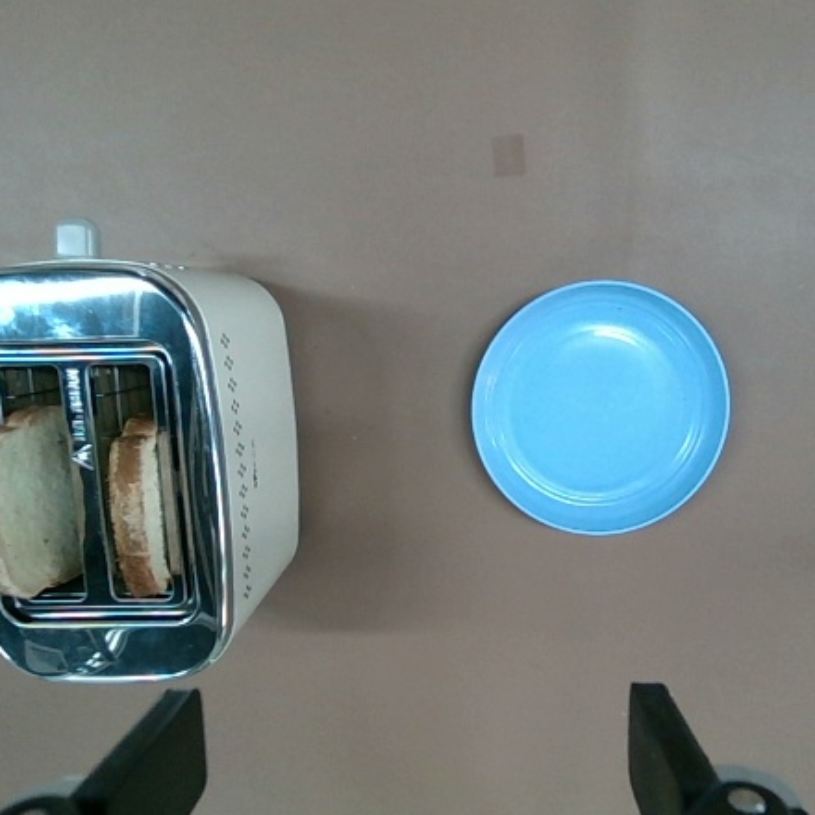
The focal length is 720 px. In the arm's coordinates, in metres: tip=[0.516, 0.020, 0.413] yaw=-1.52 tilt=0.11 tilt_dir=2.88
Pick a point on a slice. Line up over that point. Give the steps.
Slice: pixel (19, 486)
Spot straight below the gripper: (470, 413)
Error right in the picture ~ -0.244 m
Error up in the picture ~ -0.008 m
Picture right, in the arm's axes = (cos(yaw), sin(yaw)) = (cos(-1.52), sin(-1.52)) = (0.051, -0.999)
Picture up, in the arm's axes = (-sin(yaw), cos(yaw)) = (0.999, 0.051)
Move = error right * picture right + error up * picture up = -0.244 * (0.051, -0.999) + (-0.008) * (0.999, 0.051) = (-0.020, 0.243) m
New position = tip + move = (0.516, 0.020) + (-0.020, 0.243) = (0.496, 0.263) m
Distance to move = sqrt((-0.020)**2 + 0.243**2) = 0.244 m
Lined up already (within 0.02 m)? 0.244 >= 0.02, so no
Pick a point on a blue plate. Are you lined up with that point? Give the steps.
Blue plate: pixel (602, 384)
Spot straight below the gripper: (470, 413)
Error right in the picture ~ 0.104 m
Error up in the picture ~ 0.020 m
Picture right, in the arm's axes = (cos(yaw), sin(yaw)) = (cos(-1.52), sin(-1.52)) = (0.051, -0.999)
Picture up, in the arm's axes = (-sin(yaw), cos(yaw)) = (0.999, 0.051)
Move = error right * picture right + error up * picture up = 0.104 * (0.051, -0.999) + 0.020 * (0.999, 0.051) = (0.025, -0.103) m
New position = tip + move = (0.516, 0.020) + (0.025, -0.103) = (0.541, -0.083) m
Distance to move = sqrt(0.025**2 + (-0.103)**2) = 0.106 m
Lined up (within 0.02 m)? 0.106 >= 0.02, so no
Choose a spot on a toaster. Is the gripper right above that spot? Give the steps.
Toaster: pixel (110, 339)
Spot straight below the gripper: (470, 413)
Error right in the picture ~ -0.192 m
Error up in the picture ~ 0.071 m
Picture right, in the arm's axes = (cos(yaw), sin(yaw)) = (cos(-1.52), sin(-1.52)) = (0.051, -0.999)
Picture up, in the arm's axes = (-sin(yaw), cos(yaw)) = (0.999, 0.051)
Move = error right * picture right + error up * picture up = -0.192 * (0.051, -0.999) + 0.071 * (0.999, 0.051) = (0.061, 0.195) m
New position = tip + move = (0.516, 0.020) + (0.061, 0.195) = (0.577, 0.215) m
Distance to move = sqrt(0.061**2 + 0.195**2) = 0.204 m
Lined up (within 0.02 m)? 0.204 >= 0.02, so no
